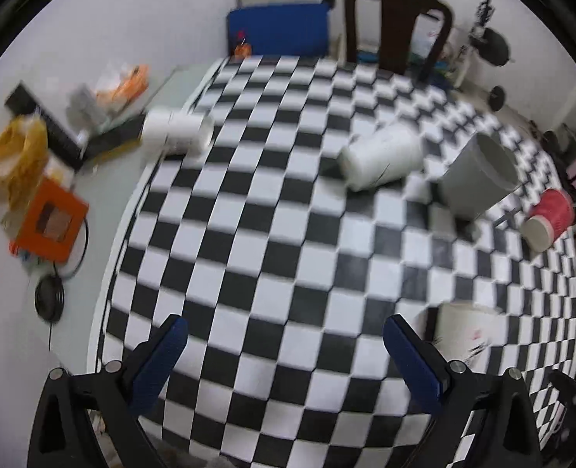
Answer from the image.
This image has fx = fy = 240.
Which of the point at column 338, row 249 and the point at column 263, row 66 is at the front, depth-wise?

Of the point at column 338, row 249 and the point at column 263, row 66, nearest the camera position is the point at column 338, row 249.

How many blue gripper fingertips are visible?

There are two blue gripper fingertips.

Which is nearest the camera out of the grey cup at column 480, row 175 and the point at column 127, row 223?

Of the grey cup at column 480, row 175 and the point at column 127, row 223, the lower depth value goes to the grey cup at column 480, row 175.

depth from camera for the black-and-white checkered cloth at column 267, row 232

Relative to the camera, the black-and-white checkered cloth at column 267, row 232 sits at a depth of 256 millimetres.

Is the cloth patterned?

Yes, it's patterned.

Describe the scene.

A black-and-white checkered cloth covers most of a table, with several white, grey and reddish cup-like objects on it. Parts of a gripper with blue tips reach in from the bottom. An orange object and some cables sit off to the left.

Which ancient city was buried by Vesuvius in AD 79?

Pompeii

